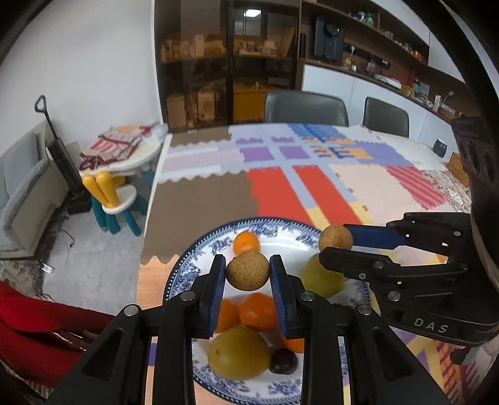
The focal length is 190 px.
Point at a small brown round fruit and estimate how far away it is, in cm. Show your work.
Pixel: (248, 270)
Endpoints: (247, 250), (247, 290)
Size in the image = 290 - 250 = 40 px
Physical size ≈ 2.4 cm
Distance from the camera = focal length × physical size / size in the image = 190 × 2.4 / 40 = 11.4 cm
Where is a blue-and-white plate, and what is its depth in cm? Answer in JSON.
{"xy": [187, 259], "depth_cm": 20.2}
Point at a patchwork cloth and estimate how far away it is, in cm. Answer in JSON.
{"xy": [312, 181], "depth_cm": 33.6}
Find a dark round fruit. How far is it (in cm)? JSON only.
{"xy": [283, 360], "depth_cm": 11.9}
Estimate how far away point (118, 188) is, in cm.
104.5
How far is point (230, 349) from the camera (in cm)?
10.9
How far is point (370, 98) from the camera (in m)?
0.717
